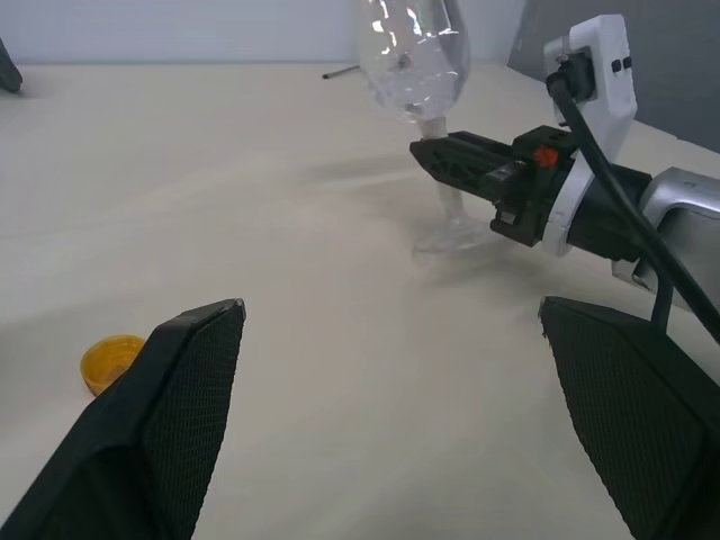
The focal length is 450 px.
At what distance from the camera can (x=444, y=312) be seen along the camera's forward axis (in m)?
0.286

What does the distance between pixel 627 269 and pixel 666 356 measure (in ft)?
0.632

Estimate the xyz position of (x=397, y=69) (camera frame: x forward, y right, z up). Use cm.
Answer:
(26.3, 2.3, 12.2)

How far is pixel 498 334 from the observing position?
0.274 m

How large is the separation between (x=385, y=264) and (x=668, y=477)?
25.9 centimetres

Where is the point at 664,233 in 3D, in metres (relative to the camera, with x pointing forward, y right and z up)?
(0.218, 0.152, 0.020)

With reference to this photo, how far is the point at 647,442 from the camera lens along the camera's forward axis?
6.7cm

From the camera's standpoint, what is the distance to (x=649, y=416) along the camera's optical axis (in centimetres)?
6.6

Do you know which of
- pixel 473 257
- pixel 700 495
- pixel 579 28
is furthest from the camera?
pixel 473 257

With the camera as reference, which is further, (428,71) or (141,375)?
(428,71)

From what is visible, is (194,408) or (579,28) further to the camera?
(579,28)

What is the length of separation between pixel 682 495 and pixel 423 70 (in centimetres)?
24.8

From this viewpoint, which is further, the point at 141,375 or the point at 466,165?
the point at 466,165

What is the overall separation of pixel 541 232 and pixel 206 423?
225mm

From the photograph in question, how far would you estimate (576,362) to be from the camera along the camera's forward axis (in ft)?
0.285

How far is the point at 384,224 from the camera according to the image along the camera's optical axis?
1.177 feet

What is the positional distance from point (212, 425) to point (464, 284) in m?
0.251

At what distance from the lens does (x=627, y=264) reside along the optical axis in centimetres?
23.3

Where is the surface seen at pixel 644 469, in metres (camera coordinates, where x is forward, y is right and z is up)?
(0.068, 0.044, -0.030)

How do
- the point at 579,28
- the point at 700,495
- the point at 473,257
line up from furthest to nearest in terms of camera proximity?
the point at 473,257 → the point at 579,28 → the point at 700,495

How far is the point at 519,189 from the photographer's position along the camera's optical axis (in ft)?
0.834

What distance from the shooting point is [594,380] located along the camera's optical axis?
0.264 feet
